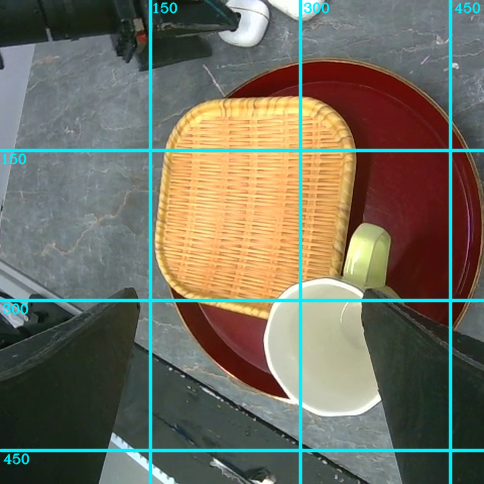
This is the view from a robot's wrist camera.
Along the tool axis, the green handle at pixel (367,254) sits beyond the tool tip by 6.8 cm.
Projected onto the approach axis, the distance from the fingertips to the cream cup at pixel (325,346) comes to 3.8 cm.
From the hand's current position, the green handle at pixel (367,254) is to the right.
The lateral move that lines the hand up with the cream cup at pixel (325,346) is 5.0 cm to the right.
